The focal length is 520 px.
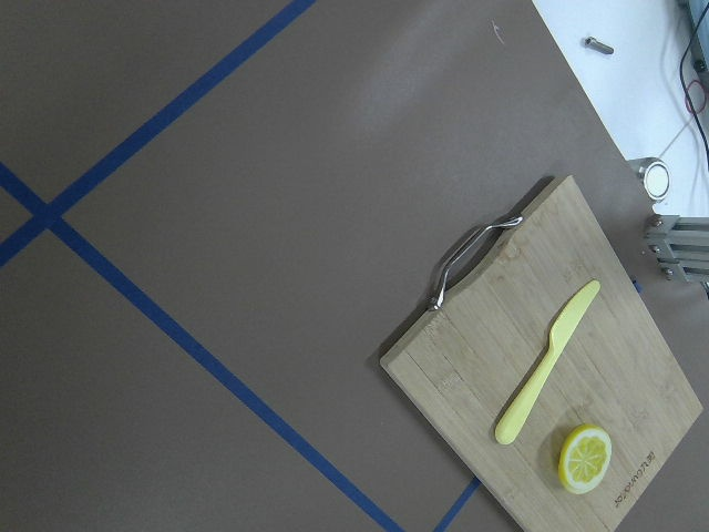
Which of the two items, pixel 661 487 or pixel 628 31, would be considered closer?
pixel 661 487

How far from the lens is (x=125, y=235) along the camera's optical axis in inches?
13.10

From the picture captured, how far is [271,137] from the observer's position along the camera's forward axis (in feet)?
1.193

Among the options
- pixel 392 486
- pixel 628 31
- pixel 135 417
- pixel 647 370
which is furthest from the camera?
pixel 628 31

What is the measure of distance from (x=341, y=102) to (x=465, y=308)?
19.2cm

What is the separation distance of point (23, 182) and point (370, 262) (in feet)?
0.775

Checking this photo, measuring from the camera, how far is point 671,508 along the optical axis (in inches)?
22.98

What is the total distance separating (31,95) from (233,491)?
0.967ft

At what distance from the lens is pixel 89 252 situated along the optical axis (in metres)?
0.325

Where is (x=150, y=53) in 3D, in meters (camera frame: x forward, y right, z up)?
(0.328, -0.130, 0.137)

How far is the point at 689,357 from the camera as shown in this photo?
1.867 ft

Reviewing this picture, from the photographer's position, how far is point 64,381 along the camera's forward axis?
1.073 feet

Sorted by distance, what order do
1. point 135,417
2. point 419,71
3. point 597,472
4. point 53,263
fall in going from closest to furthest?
point 53,263 < point 135,417 < point 419,71 < point 597,472

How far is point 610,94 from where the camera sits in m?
0.622

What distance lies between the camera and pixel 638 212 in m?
0.514

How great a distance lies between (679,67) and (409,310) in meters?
0.540

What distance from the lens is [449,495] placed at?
457 millimetres

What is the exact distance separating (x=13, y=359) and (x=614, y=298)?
1.615 ft

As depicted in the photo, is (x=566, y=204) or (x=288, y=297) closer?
(x=288, y=297)

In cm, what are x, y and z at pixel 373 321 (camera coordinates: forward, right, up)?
(41.0, 1.5, -4.2)

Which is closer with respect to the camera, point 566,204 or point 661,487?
point 566,204

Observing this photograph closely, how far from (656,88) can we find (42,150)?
2.249ft

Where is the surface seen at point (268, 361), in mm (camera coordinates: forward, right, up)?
(379, -64, -68)
